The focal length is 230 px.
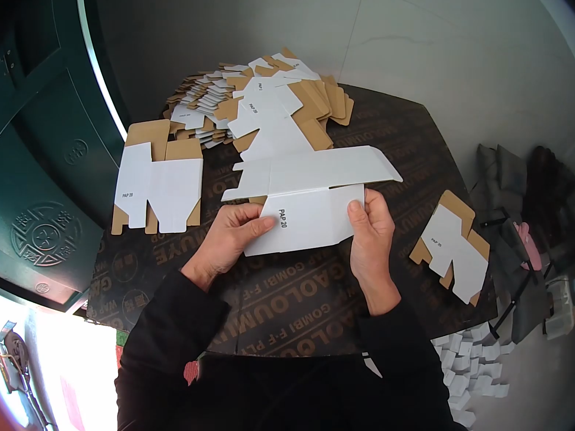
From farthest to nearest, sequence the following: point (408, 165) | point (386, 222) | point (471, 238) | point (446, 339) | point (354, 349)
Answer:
point (446, 339) → point (408, 165) → point (471, 238) → point (354, 349) → point (386, 222)

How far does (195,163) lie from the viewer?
40.6cm

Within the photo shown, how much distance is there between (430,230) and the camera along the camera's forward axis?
1.398ft

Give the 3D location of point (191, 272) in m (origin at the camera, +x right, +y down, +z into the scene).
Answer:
(-0.126, 0.074, 0.269)

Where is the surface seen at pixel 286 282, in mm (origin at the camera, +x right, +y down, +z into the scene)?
(-2, 109, 357)

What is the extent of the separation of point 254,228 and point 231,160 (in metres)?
0.236

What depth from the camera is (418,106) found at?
0.686 metres

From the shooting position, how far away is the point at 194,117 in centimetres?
45.8

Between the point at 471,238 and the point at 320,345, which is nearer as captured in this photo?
the point at 320,345

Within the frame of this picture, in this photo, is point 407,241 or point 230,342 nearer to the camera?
point 230,342

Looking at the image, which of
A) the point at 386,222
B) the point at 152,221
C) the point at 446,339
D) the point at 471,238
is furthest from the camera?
the point at 446,339

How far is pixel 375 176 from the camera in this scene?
29.2 centimetres

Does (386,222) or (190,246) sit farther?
(190,246)

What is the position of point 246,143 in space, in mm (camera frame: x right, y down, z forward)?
(-80, -141, 421)

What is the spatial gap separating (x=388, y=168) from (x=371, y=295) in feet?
0.612

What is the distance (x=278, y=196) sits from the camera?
29.2cm

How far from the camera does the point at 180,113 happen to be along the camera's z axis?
1.539 ft

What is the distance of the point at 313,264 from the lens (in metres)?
0.376

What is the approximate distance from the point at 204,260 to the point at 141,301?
17.1 cm

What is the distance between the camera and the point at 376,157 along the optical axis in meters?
0.329

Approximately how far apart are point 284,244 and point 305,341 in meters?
0.158

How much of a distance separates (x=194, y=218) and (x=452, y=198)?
0.606 m

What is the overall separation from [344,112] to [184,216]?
0.480 meters
